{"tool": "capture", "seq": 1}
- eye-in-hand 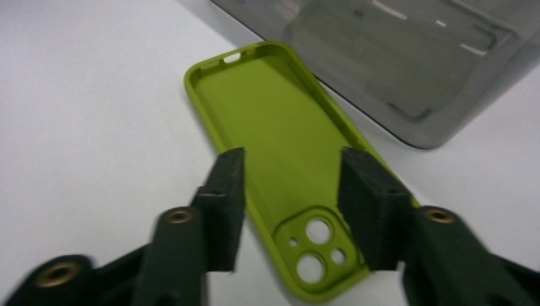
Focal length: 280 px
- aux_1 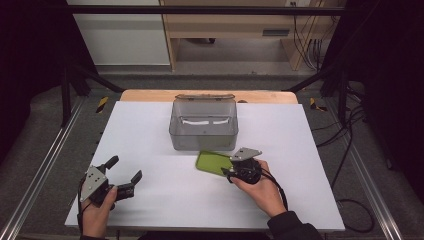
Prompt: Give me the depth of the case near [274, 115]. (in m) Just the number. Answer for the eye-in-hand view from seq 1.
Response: 0.173

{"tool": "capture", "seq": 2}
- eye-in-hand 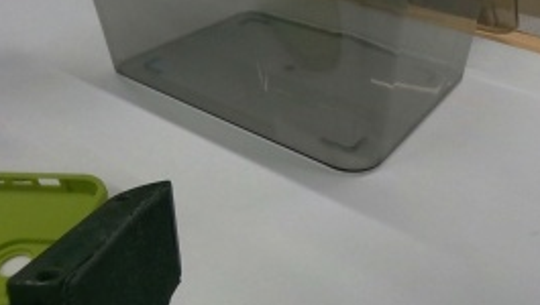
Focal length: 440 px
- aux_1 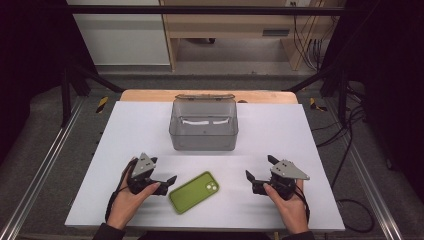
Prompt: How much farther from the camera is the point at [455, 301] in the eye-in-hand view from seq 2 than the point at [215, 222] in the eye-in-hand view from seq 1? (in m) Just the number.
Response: 0.099

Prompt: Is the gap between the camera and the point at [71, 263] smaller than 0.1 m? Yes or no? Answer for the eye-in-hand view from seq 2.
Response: yes

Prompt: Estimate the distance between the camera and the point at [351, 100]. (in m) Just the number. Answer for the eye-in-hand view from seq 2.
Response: 0.213

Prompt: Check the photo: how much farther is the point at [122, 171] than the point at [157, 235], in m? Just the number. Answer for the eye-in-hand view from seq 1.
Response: 0.089

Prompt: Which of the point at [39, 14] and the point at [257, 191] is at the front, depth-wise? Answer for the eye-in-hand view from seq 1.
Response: point at [257, 191]

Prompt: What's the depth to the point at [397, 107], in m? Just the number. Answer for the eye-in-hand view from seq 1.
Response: 0.155

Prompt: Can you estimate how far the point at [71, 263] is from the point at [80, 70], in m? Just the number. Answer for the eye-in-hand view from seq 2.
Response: 0.319

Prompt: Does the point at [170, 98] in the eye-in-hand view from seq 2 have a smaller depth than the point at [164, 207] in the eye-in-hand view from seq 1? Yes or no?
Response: no

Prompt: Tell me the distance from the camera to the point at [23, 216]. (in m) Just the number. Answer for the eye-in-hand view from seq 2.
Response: 0.224

